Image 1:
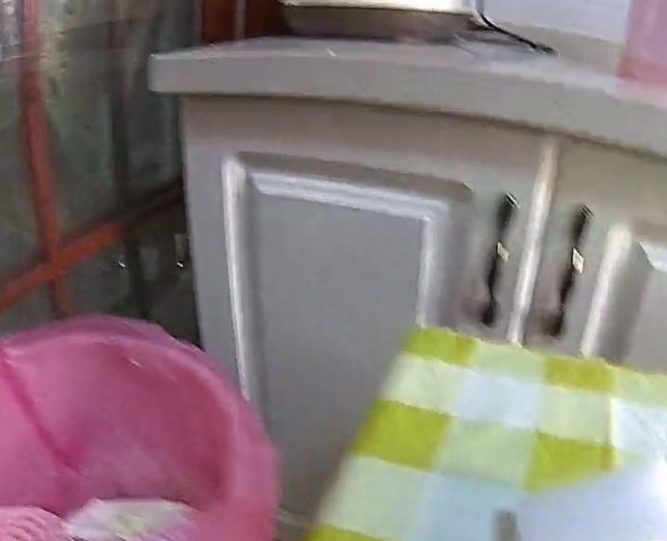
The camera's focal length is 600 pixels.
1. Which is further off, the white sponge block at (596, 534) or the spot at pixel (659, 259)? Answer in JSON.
{"result": "spot at pixel (659, 259)"}
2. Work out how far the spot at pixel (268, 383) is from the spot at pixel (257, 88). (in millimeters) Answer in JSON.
{"result_mm": 352}
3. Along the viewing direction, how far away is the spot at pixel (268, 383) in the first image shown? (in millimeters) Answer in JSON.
{"result_mm": 713}
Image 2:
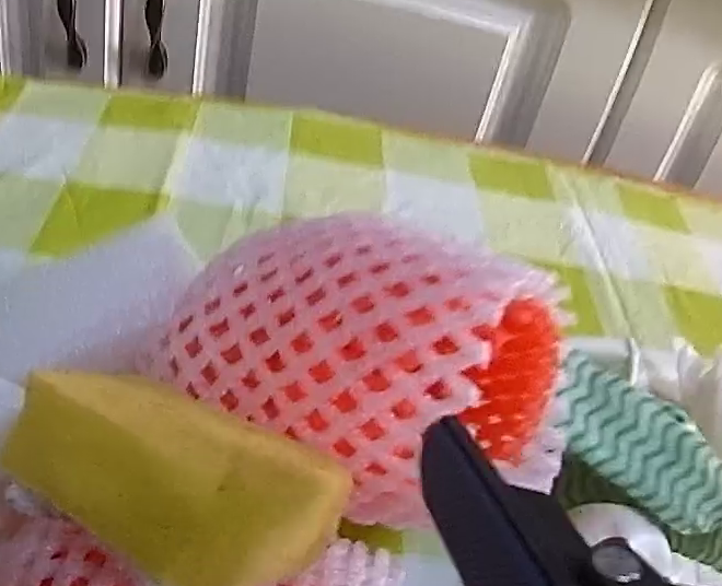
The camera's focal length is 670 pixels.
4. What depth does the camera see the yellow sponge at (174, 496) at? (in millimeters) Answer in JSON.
{"result_mm": 114}
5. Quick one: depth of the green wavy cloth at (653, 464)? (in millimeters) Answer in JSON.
{"result_mm": 195}
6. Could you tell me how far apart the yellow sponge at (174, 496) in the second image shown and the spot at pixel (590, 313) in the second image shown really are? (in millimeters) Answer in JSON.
{"result_mm": 274}
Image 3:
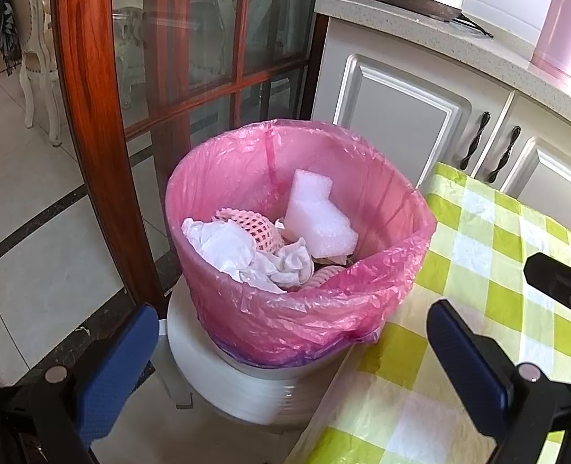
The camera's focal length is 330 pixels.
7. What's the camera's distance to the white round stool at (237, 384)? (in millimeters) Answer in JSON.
{"result_mm": 363}
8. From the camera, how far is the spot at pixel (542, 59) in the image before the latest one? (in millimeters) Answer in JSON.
{"result_mm": 463}
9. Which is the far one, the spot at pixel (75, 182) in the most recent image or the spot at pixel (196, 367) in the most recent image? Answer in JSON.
{"result": "spot at pixel (75, 182) in the most recent image"}
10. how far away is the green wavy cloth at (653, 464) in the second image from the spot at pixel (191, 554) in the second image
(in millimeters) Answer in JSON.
{"result_mm": 150}
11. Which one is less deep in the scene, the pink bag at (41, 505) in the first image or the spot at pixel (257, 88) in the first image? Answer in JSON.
{"result": "pink bag at (41, 505) in the first image"}
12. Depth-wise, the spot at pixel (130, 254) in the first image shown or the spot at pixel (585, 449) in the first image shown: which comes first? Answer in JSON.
{"result": "spot at pixel (585, 449) in the first image shown"}
